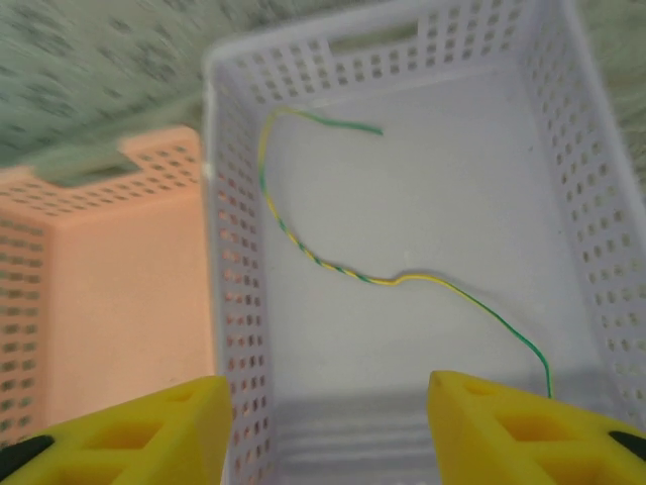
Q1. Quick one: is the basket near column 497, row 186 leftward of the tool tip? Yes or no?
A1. No.

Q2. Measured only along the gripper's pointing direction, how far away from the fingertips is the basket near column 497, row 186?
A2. 22.9 cm.

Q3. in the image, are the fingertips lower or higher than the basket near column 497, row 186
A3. Lower.

